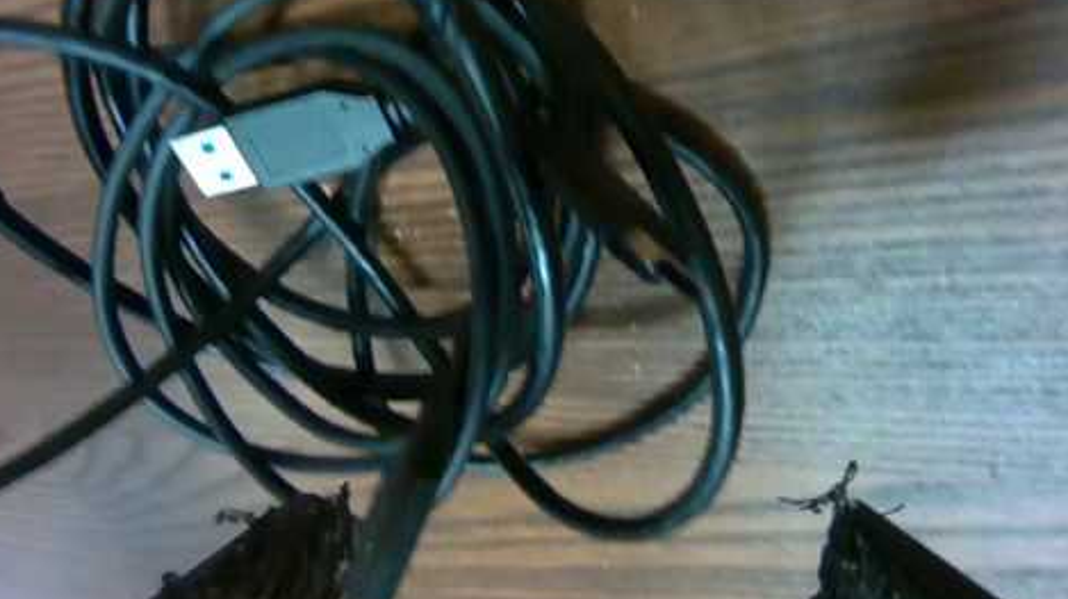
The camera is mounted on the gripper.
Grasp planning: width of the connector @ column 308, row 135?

I'd put it at 0.6 in.

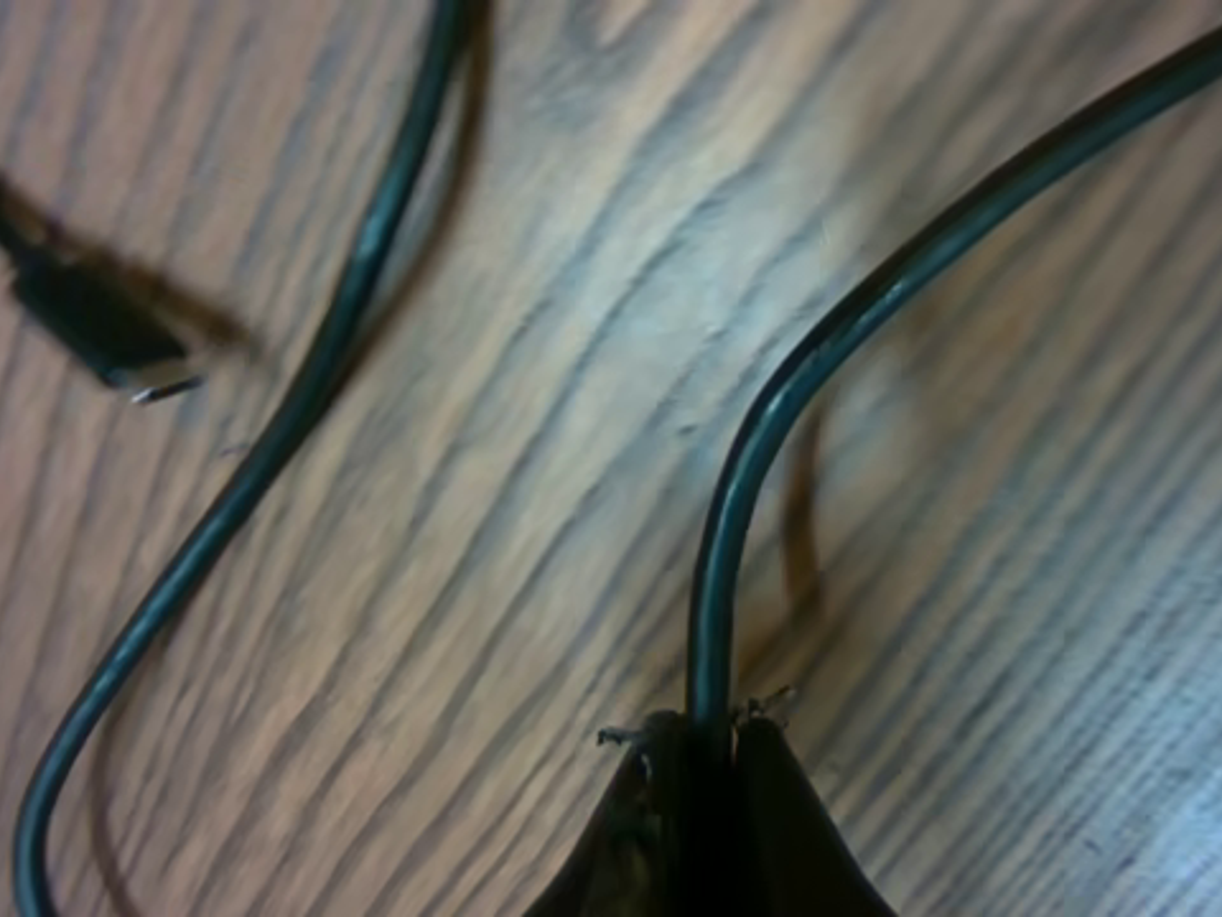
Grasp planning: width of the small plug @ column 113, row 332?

I'd put it at 0.5 in.

